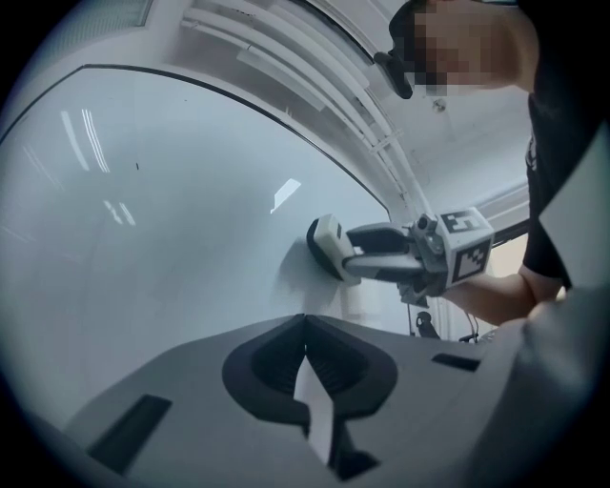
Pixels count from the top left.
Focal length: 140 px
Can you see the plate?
nope
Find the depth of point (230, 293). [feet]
0.4 ft
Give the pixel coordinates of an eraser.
(327, 247)
